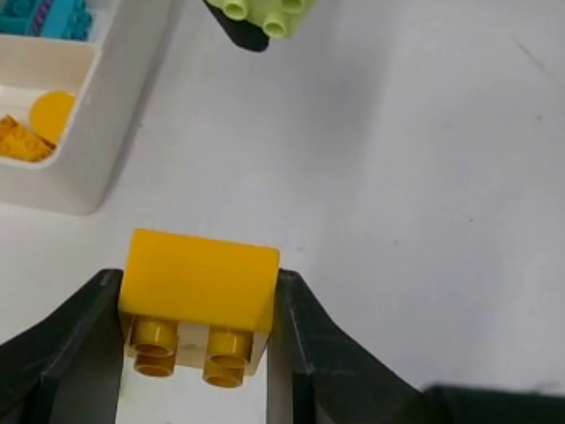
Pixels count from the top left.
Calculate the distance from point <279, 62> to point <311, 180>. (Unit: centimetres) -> approx. 11.0 centimetres
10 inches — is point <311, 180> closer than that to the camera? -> no
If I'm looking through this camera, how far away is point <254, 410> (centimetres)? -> approx. 38.6 centimetres
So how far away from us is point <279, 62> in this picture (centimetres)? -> approx. 50.8 centimetres
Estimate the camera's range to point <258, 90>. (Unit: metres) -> approx. 0.496 metres
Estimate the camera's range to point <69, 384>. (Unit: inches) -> approx. 3.5 inches
